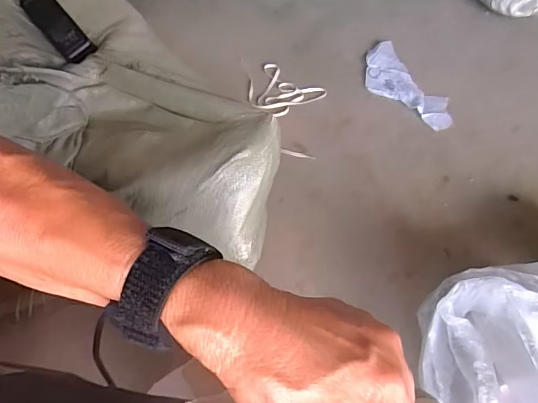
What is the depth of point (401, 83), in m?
0.997
